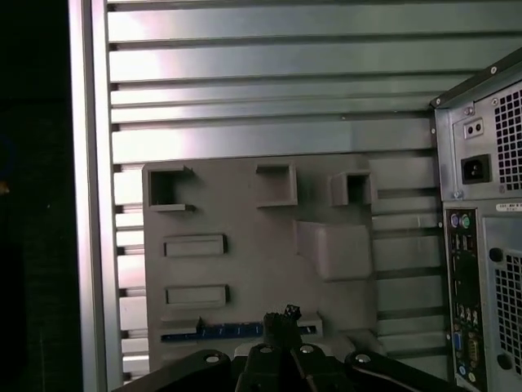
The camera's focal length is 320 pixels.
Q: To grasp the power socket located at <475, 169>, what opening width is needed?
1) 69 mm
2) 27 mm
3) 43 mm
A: 2) 27 mm
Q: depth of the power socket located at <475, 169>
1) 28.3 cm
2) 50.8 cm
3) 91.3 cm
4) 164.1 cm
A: 1) 28.3 cm
